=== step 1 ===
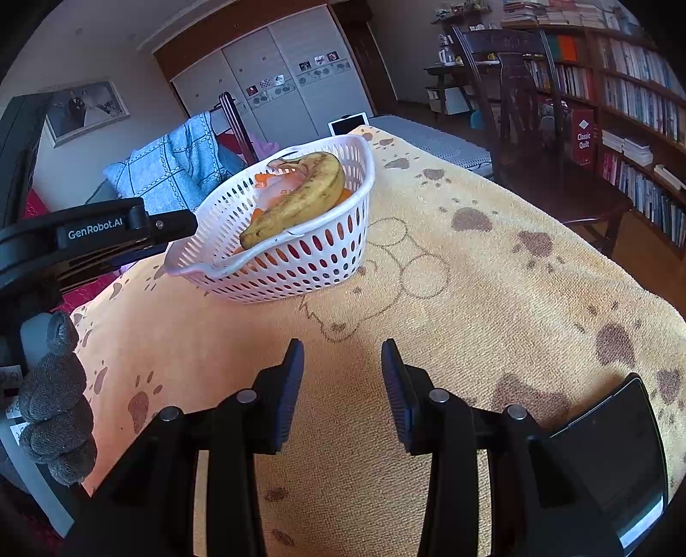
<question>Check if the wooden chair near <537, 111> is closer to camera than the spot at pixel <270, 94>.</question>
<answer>Yes</answer>
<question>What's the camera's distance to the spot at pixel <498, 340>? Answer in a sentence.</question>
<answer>The distance between the lens and the spot at pixel <498, 340> is 122 mm.</answer>
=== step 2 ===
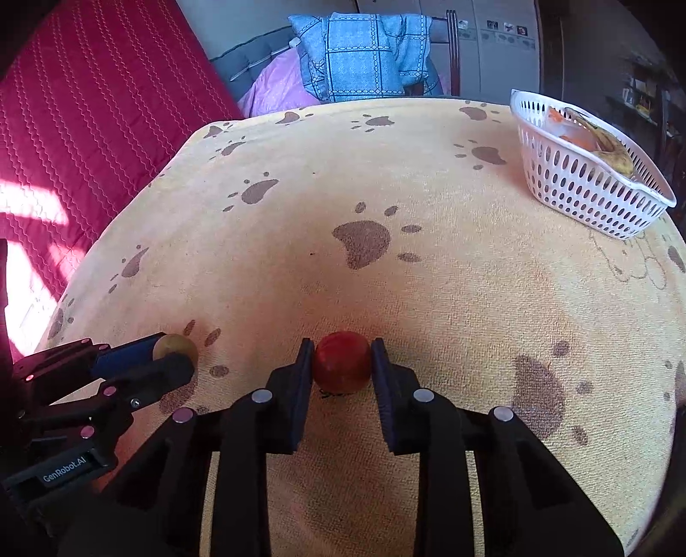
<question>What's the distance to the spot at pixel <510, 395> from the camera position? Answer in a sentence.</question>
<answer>The spot at pixel <510, 395> lies at roughly 100 mm from the camera.</answer>
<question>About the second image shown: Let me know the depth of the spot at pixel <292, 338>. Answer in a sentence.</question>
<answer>The spot at pixel <292, 338> has a depth from the camera of 146 mm.</answer>
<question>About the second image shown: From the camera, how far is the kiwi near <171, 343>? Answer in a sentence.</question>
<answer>The camera's distance to the kiwi near <171, 343> comes out to 120 mm.</answer>
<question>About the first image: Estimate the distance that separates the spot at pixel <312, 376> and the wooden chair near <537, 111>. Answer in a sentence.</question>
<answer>The Euclidean distance from the spot at pixel <312, 376> to the wooden chair near <537, 111> measures 1099 mm.</answer>
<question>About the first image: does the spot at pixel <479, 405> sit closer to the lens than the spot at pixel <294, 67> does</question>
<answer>Yes</answer>
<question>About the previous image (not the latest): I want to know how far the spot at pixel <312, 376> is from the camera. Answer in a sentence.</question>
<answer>The distance between the lens and the spot at pixel <312, 376> is 150 mm.</answer>
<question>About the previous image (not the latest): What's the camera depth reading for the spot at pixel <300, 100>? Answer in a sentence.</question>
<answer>The spot at pixel <300, 100> lies at roughly 2917 mm from the camera.</answer>
